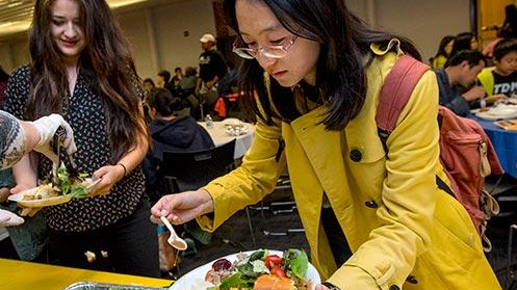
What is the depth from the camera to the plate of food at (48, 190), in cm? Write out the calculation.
Edge pixels: (9, 200), (87, 175)
Real size across the view ≈ 28.2 cm
Apparent size = √((87 - 9)² + (200 - 175)²) = 82 px
Focal length ≈ 490 px
Distance = focal length · real size / apparent size = 490 · 28.2 / 82 = 168.5 cm
